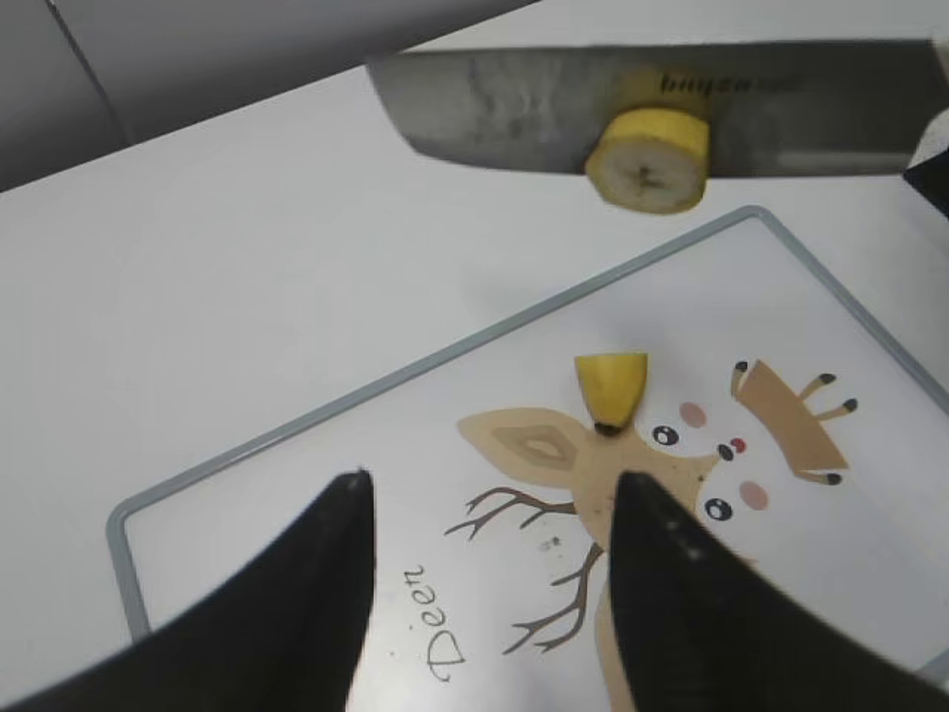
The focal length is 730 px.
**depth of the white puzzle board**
~306 mm

